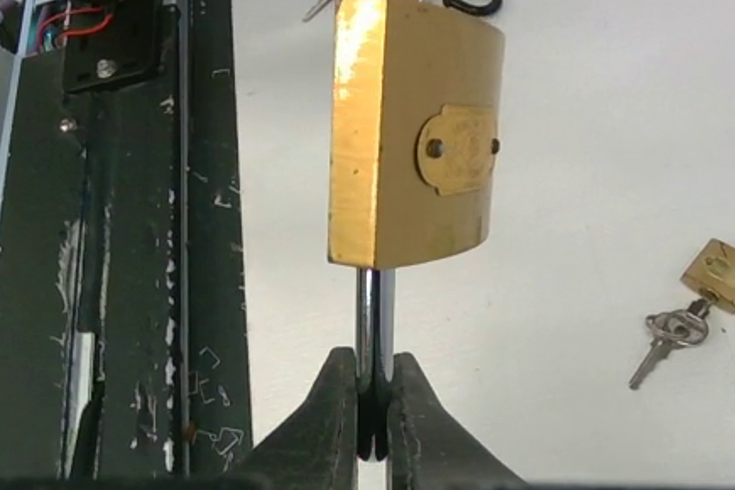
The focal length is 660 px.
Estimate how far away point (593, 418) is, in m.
0.313
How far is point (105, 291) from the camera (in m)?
0.395
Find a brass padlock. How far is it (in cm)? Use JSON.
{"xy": [416, 93], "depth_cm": 9.8}
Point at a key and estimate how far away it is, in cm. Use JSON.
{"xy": [683, 328], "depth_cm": 31.7}
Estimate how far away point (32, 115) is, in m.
0.464
